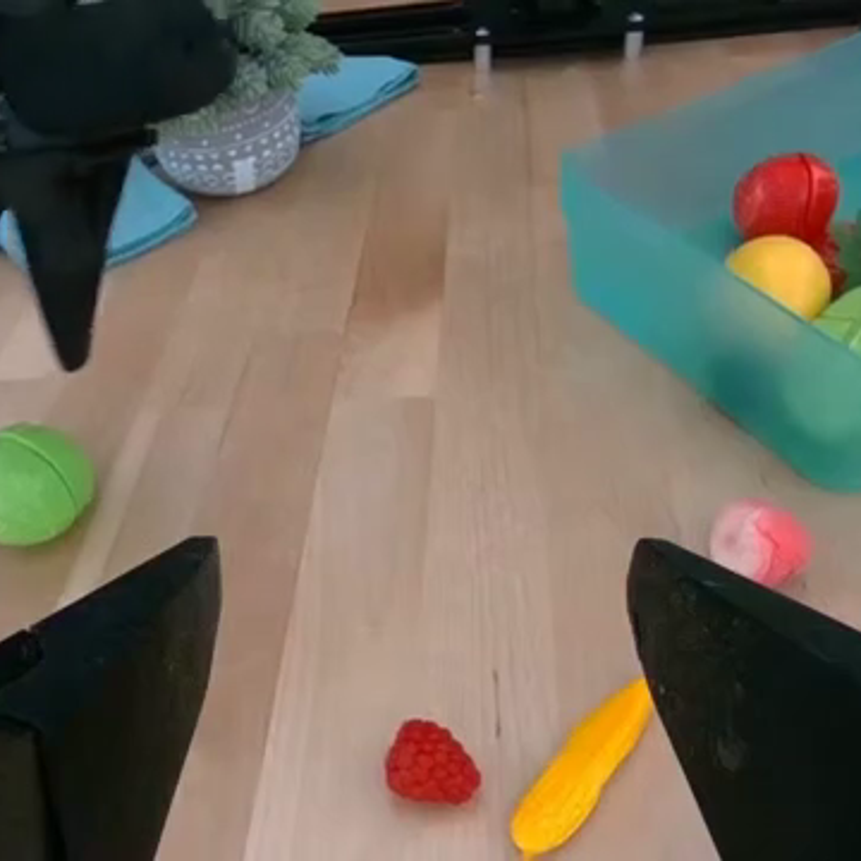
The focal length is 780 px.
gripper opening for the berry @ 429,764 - 2.5 cm
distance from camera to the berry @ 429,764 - 22.1 cm
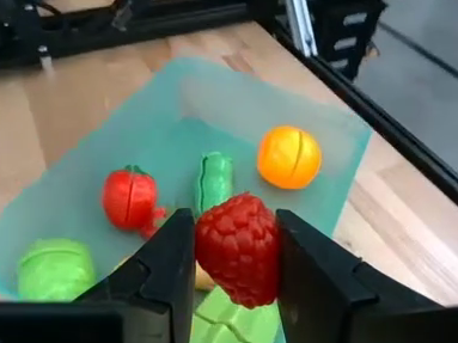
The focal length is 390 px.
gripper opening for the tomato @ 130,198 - 3.9 cm
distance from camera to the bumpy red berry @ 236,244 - 9.1 cm
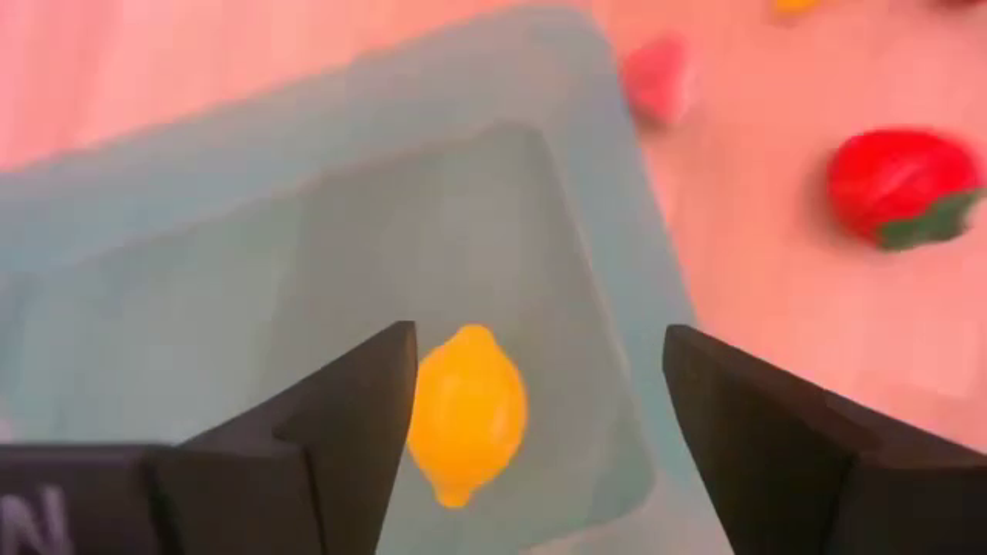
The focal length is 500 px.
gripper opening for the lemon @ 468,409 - 4.3 cm
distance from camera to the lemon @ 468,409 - 15.6 cm
